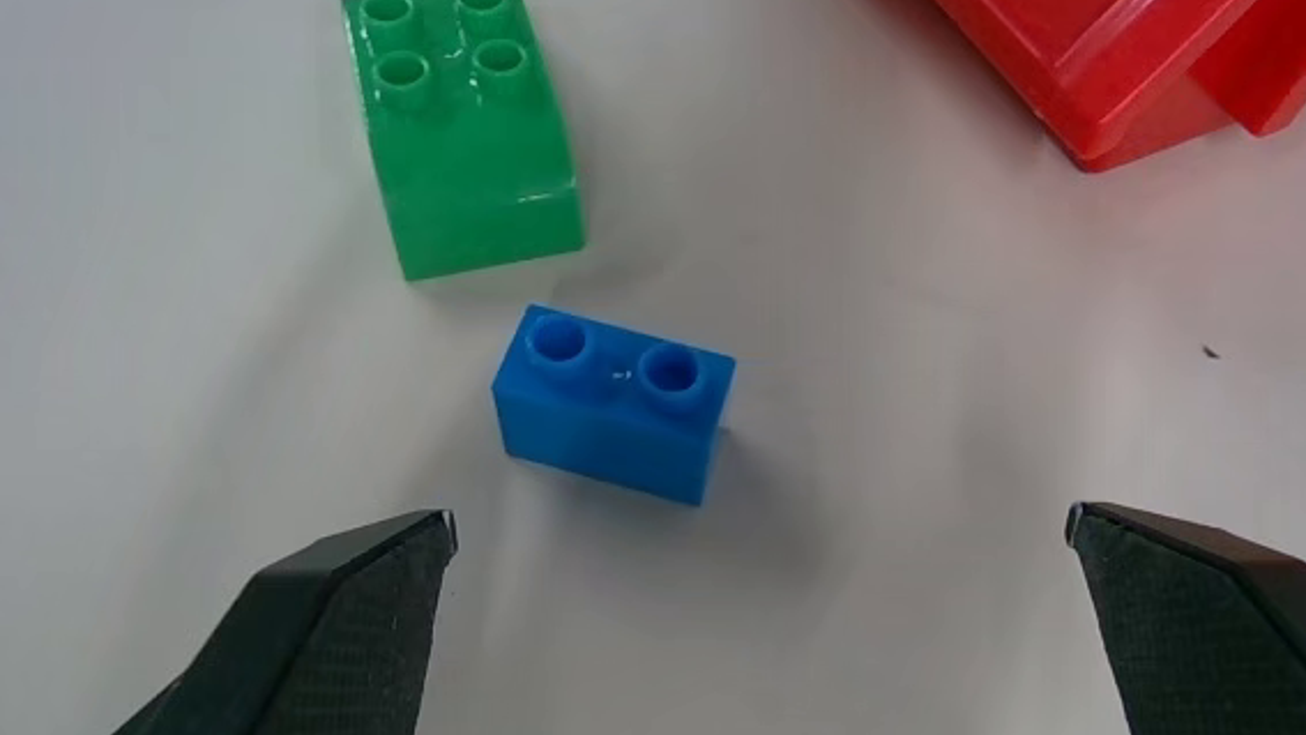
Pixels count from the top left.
the green block located at (x=468, y=139) depth (from camera) (centimetres): 16
3D distance between the small blue block located at (x=606, y=404) and the green block located at (x=468, y=139) (centimetres): 6
width (the small blue block located at (x=606, y=404)) (centimetres): 3
